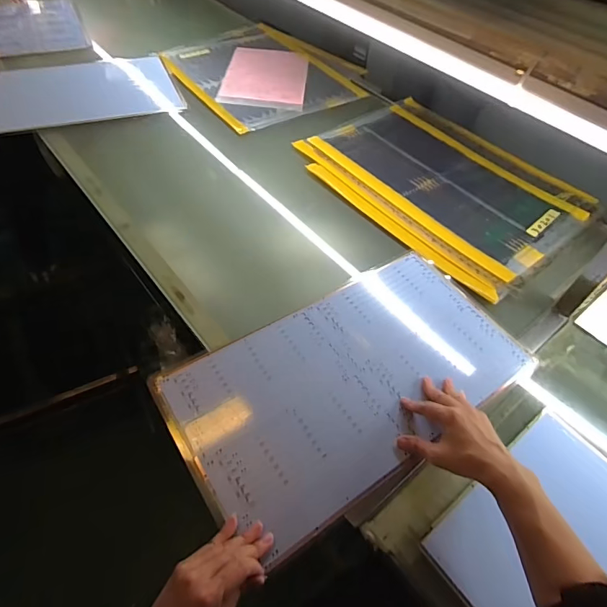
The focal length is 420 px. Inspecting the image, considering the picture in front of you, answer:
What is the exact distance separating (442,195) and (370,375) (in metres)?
0.489

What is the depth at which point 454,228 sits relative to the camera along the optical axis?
83.3 centimetres

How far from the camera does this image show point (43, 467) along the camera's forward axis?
1226mm

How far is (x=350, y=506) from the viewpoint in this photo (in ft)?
1.596

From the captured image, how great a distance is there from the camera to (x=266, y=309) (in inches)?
26.22

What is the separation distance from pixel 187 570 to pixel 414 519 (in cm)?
25.5

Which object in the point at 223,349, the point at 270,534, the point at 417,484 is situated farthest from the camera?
the point at 223,349

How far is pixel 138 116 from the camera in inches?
39.53

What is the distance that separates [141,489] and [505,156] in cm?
148.0

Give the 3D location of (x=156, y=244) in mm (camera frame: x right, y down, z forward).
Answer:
(-260, -104, 749)

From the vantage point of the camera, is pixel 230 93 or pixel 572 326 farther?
pixel 230 93

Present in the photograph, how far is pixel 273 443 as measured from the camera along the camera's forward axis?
0.527 metres

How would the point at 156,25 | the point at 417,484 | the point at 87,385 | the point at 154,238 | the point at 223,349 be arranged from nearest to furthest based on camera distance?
1. the point at 417,484
2. the point at 223,349
3. the point at 154,238
4. the point at 87,385
5. the point at 156,25

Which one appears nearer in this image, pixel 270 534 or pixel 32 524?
pixel 270 534

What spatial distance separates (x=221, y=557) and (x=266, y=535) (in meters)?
0.058

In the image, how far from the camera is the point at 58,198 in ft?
4.225

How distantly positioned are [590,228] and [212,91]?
95.6 centimetres

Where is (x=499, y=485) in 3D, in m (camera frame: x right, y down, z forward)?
(0.203, 0.189, 0.439)

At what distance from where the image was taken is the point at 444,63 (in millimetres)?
657

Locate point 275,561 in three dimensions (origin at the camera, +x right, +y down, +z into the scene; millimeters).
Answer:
(-30, 275, 450)

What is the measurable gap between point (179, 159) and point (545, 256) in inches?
30.69

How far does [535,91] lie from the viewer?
22.72 inches

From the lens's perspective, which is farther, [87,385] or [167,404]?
[87,385]
